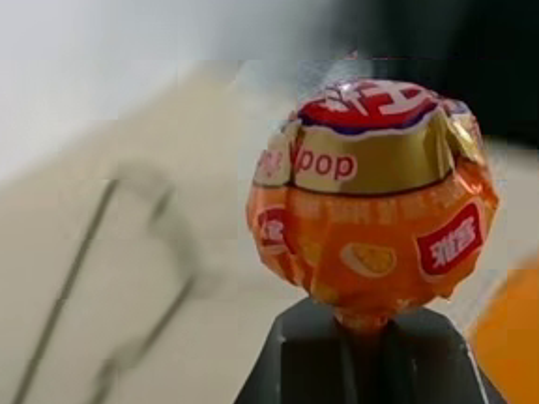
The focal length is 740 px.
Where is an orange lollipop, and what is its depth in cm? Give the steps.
Pixel: (371, 206)
Endpoints: (307, 292), (449, 99)
Apparent size = √((449 − 307)² + (292 − 99)²) = 240 px
Actual size ≈ 2.6 cm
Distance = focal length × actual size ÷ apparent size = 740 × 2.6 ÷ 240 = 8.0 cm
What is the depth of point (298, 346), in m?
0.079
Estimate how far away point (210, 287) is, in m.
0.509
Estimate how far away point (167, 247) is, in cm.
54.3
